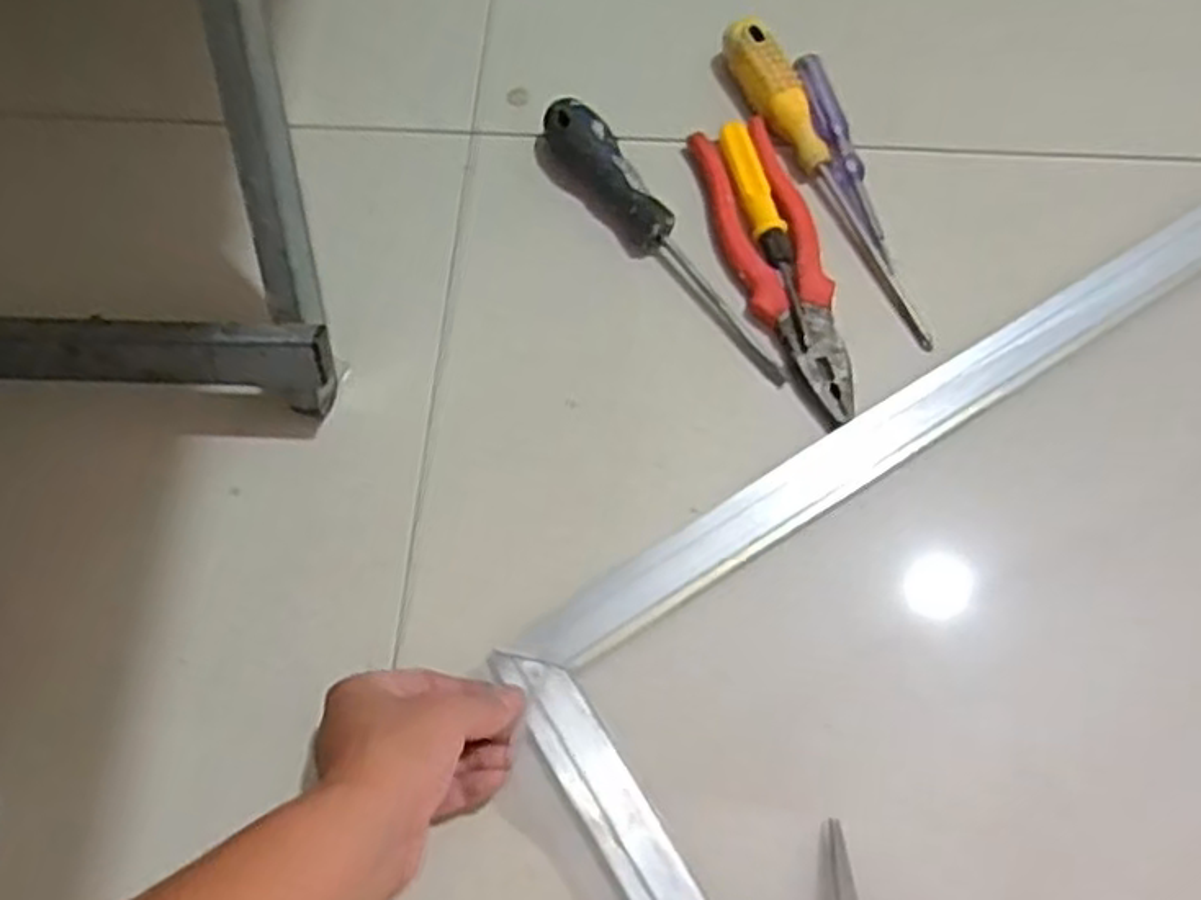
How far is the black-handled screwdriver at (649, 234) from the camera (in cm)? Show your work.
Edge pixels: (546, 108), (785, 372)
Actual size across the view: about 19.8 cm
Apparent size = sqrt((785 - 546)^2 + (372 - 108)^2) = 356 px
Focal length: about 1020 px
Distance = focal length * actual size / apparent size = 1020 * 19.8 / 356 = 56.7 cm
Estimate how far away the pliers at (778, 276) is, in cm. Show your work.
Edge pixels: (723, 124), (836, 424)
Actual size across the view: about 17.8 cm
Apparent size = sqrt((836 - 723)^2 + (424 - 124)^2) = 321 px
Distance = focal length * actual size / apparent size = 1020 * 17.8 / 321 = 56.6 cm
